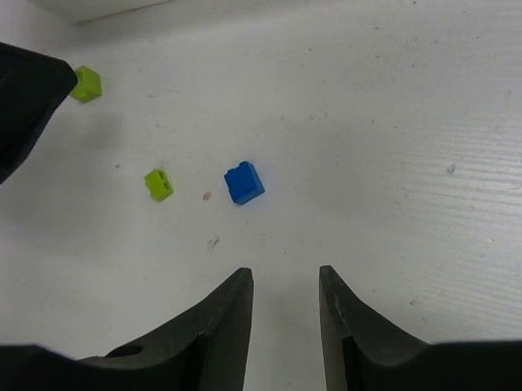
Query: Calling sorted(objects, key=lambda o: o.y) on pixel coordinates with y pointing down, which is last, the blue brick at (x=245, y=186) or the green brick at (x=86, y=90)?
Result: the blue brick
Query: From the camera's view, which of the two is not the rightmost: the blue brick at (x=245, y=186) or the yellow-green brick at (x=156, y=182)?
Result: the yellow-green brick
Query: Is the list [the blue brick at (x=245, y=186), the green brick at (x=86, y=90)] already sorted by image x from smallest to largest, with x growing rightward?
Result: no
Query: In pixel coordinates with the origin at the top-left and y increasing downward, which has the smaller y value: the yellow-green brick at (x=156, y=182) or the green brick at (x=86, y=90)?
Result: the green brick
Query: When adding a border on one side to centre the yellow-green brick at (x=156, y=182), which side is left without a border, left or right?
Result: right
